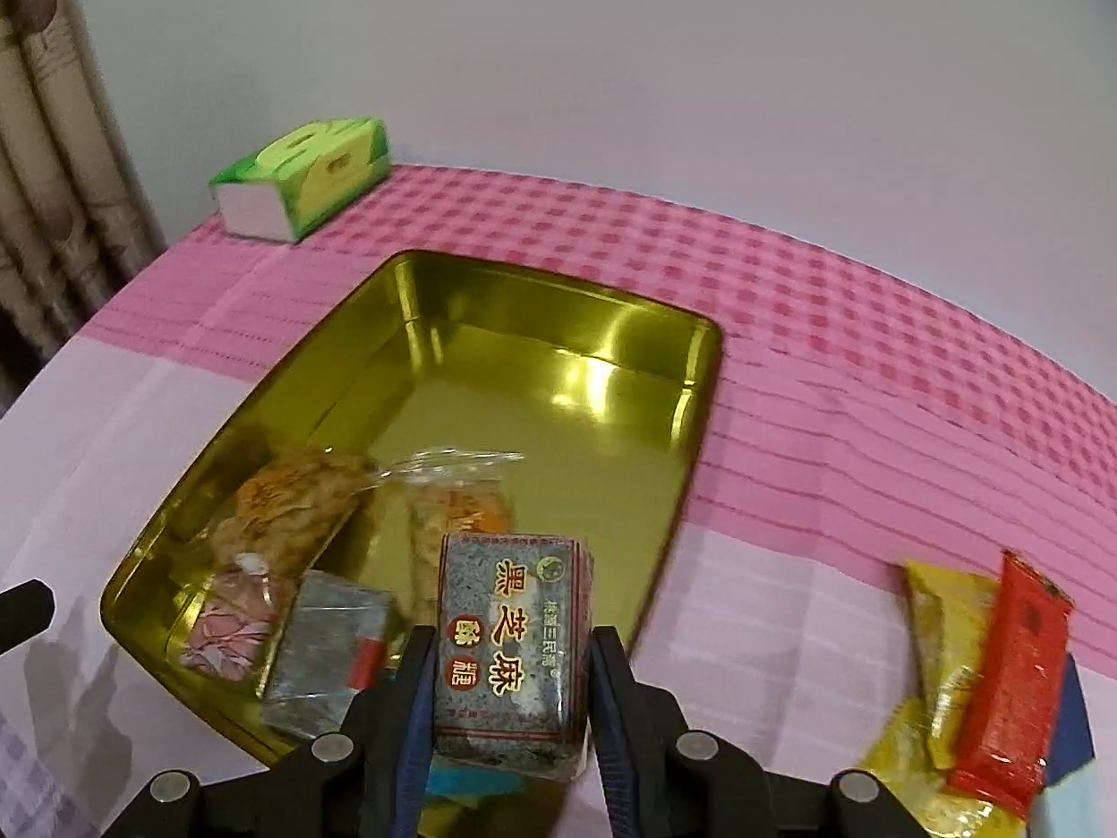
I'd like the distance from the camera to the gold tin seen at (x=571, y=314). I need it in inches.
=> 10
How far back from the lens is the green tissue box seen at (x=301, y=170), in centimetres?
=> 34
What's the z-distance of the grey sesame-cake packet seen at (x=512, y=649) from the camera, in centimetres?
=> 11
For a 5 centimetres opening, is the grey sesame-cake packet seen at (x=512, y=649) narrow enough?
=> yes
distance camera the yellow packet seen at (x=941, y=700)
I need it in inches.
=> 6
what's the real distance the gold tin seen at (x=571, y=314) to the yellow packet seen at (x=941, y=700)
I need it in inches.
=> 9
